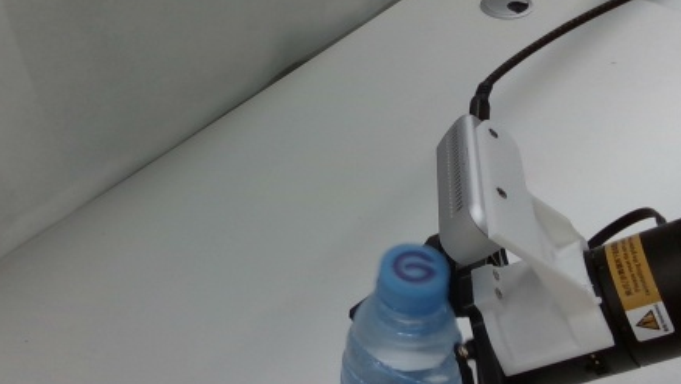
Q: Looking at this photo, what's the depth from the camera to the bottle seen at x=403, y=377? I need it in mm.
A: 332 mm
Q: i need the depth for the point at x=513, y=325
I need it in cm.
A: 28.9 cm
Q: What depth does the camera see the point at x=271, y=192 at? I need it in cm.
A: 57.3 cm
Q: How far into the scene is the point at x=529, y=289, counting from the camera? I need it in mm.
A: 286 mm
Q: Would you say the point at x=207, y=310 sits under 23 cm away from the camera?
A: no
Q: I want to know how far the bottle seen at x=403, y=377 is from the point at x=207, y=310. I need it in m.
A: 0.209 m
